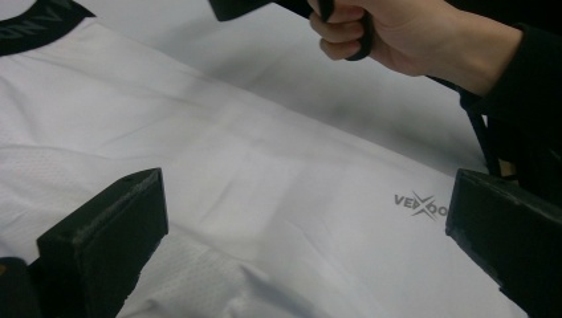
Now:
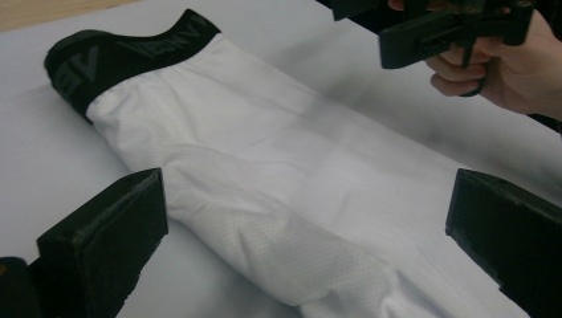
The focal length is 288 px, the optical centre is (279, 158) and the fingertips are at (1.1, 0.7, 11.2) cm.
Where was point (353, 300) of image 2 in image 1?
[182, 307]
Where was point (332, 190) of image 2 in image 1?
[209, 181]
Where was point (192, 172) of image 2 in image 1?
[15, 177]
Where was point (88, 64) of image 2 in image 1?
out of view
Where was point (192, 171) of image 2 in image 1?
[16, 176]
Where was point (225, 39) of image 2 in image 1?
[97, 23]
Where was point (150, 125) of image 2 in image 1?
out of view
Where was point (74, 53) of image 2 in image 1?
out of view
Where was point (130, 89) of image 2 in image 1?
out of view
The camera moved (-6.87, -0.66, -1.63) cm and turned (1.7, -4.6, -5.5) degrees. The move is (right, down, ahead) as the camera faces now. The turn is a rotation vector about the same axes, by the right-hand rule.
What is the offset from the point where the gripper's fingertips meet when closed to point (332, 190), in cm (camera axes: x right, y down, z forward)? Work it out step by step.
Same point in image 1: (209, 181)
Lens distortion: small
With the camera's turn undone = (209, 181) rotated by (-1.7, 4.6, 5.5) degrees = (231, 184)
Parallax in x = 231 - 332 = -101 px
Pixels from centre = 231 - 279 = -48 px
Depth = (focal length × move right - pixels from centre × move ahead) / parallax = (288 × (-6.87) - (-48) × (-1.63)) / (-101) = (-1978.56 - 78.24) / (-101) = -2056.8 / (-101) = 20.4 cm
Right of the camera = (x - centre x) × depth / focal length = (332 - 279) × 20.4 / 288 = 3.8 cm
Down from the camera = (y - centre y) × depth / focal length = (190 - 158) × 20.4 / 288 = 2.3 cm
From the fingertips = (right, down, depth) - fingertips = (3.8, 2.3, 20.4) - (1.1, 0.7, 11.2) = (2.7, 1.6, 9.2) cm
Between the fingers? no
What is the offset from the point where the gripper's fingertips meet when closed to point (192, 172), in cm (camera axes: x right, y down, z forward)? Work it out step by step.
Same point in image 1: (15, 177)
Lens distortion: small
With the camera's turn undone = (15, 177) rotated by (-1.7, 4.6, 5.5) degrees = (54, 161)
Parallax in x = 54 - 192 = -138 px
Pixels from centre = 54 - 279 = -225 px
Depth = (focal length × move right - pixels from centre × move ahead) / parallax = (288 × (-6.87) - (-225) × (-1.63)) / (-138) = (-1978.56 - 366.75) / (-138) = -2345.31 / (-138) = 17.0 cm
Right of the camera = (x - centre x) × depth / focal length = (192 - 279) × 17.0 / 288 = -5.1 cm
Down from the camera = (y - centre y) × depth / focal length = (172 - 158) × 17.0 / 288 = 0.8 cm
From the fingertips = (right, down, depth) - fingertips = (-5.1, 0.8, 17.0) - (1.1, 0.7, 11.2) = (-6.2, 0.1, 5.8) cm
Between the fingers? no
